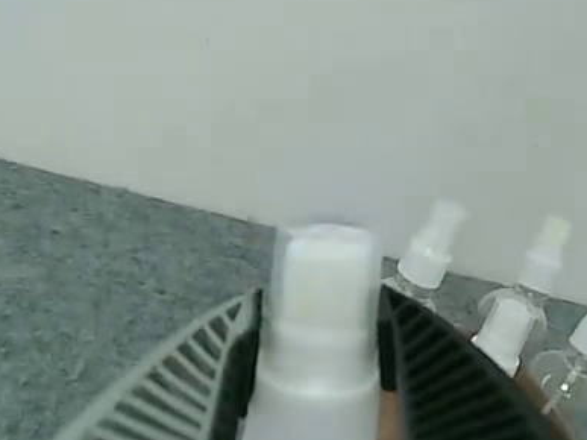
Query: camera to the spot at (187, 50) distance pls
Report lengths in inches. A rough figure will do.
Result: Approx. 18in.
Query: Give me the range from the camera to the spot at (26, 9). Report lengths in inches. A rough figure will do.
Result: Approx. 17in.
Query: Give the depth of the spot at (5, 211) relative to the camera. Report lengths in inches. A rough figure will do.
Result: Approx. 17in.
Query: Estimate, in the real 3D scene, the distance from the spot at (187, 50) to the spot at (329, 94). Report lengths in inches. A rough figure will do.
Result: Approx. 4in.
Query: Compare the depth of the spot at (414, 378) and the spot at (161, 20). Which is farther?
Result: The spot at (161, 20).
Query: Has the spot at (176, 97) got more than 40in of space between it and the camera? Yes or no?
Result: No.
